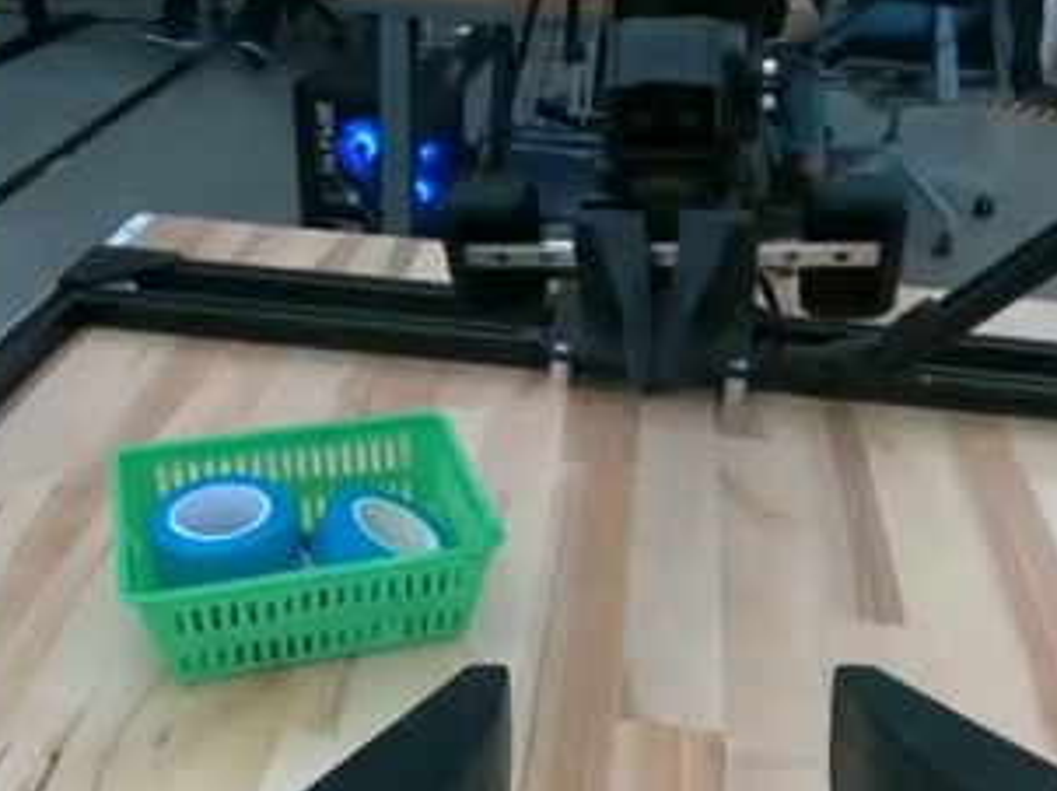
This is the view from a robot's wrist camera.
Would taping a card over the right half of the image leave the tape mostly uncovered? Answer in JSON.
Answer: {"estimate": "yes"}
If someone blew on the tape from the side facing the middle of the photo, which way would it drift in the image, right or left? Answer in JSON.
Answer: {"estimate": "left"}
